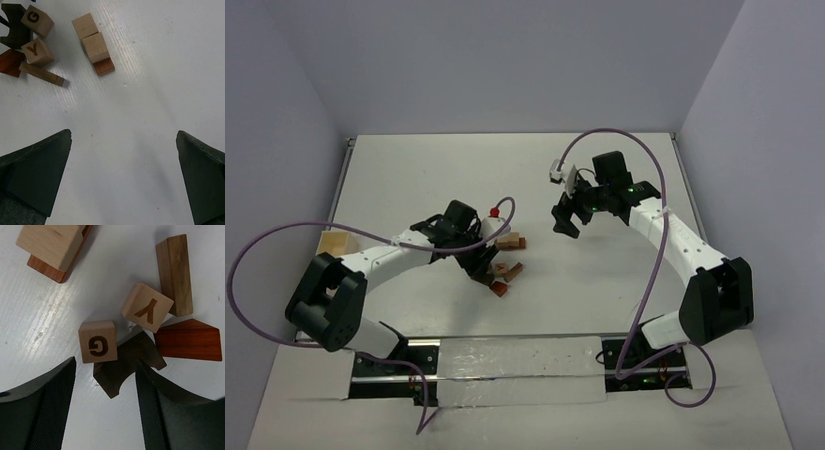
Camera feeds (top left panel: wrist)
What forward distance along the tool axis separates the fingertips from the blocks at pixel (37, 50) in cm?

Approx. 16.3 cm

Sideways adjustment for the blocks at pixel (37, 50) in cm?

13.5 cm left

